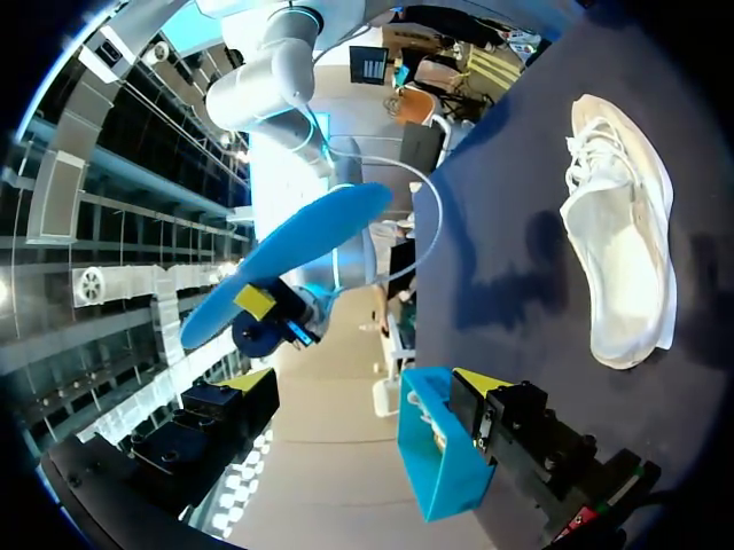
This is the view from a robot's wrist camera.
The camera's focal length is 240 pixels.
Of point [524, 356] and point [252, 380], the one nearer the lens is point [252, 380].
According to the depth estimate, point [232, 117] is 29.5 centimetres from the camera.
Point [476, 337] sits 52.2 centimetres from the camera.
